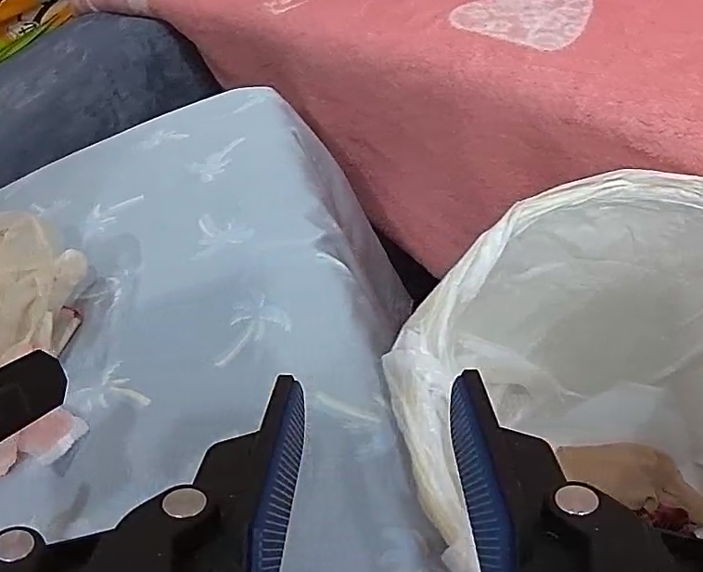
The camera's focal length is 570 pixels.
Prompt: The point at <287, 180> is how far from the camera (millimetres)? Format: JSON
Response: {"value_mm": 395}

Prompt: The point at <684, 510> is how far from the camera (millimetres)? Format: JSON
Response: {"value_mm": 362}

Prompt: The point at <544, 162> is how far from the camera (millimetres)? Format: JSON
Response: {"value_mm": 362}

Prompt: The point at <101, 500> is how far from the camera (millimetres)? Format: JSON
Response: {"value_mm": 257}

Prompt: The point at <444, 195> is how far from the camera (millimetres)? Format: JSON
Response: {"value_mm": 464}

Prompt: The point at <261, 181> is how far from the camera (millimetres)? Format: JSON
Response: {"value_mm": 399}

